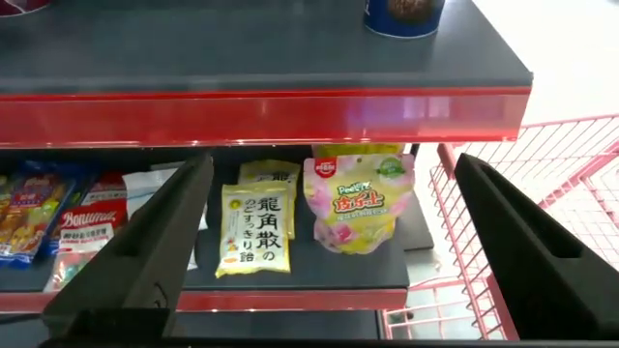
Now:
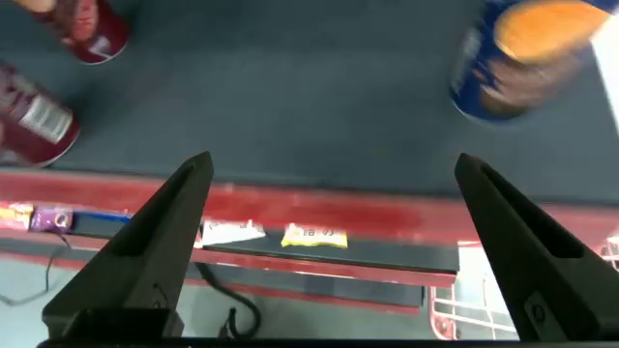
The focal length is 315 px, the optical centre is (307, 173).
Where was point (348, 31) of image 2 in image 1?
out of view
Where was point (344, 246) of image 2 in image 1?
[287, 269]
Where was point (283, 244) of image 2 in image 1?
[218, 274]
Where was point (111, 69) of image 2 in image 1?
[27, 23]
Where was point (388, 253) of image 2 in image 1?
[335, 275]
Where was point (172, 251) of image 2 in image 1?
on the gripper
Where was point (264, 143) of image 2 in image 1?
[186, 64]
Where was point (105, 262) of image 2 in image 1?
on the gripper
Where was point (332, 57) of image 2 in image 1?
[257, 12]
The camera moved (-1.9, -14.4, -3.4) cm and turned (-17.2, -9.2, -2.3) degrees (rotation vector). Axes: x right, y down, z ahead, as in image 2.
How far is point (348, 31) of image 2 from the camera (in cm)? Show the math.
In image 1: out of view, so can't triangulate
Estimated depth ≈ 30.4 cm
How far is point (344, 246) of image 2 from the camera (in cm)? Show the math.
In image 1: (287, 269)
Lens distortion: small
With the camera's turn undone = (287, 269) rotated by (17.2, 9.2, 2.3) degrees = (336, 172)
Parallax in y = 172 - 246 = -74 px
Pixels from centre = 172 - 173 = -1 px
Depth = (focal length · move down - pixels from centre · move ahead) / parallax = (315 · (-14.4) - (-1) · (-3.4)) / (-74) = (-4536 - 3.4) / (-74) = -4539.4 / (-74) = 61.3 cm
